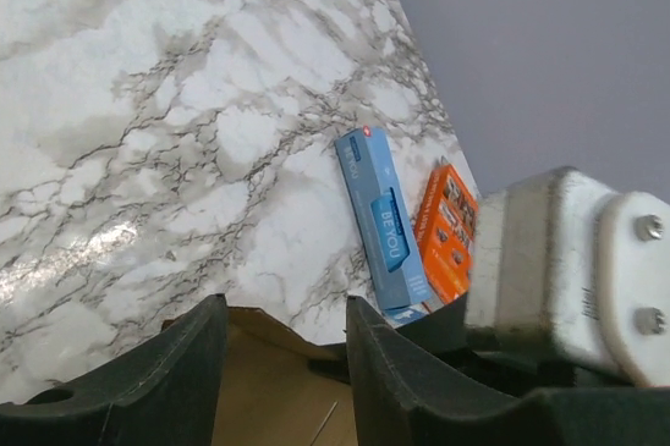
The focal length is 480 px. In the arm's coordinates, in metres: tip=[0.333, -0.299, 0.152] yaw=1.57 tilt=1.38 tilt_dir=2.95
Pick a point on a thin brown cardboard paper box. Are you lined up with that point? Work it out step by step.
Thin brown cardboard paper box: pixel (284, 439)
Spot straight below the gripper: (284, 306)
Offset right in the picture ≈ 0.099 m
Offset up in the picture ≈ -0.032 m
Picture right, in the arm's axes = (cos(yaw), sin(yaw)) = (cos(1.57), sin(1.57)) = (0.001, 1.000)
Picture up, in the arm's axes = (-sin(yaw), cos(yaw)) = (-1.000, 0.001)
Move = offset right · picture right + offset up · picture up = 0.099 · (0.001, 1.000) + (-0.032) · (-1.000, 0.001) = (0.032, 0.099) m
Target = tip + move = (0.333, -0.299) + (0.032, 0.099) = (0.365, -0.200) m
Length of the move = √(0.032² + 0.099²) = 0.104 m
Lined up (within 0.02 m)? 0.104 ≥ 0.02, so no
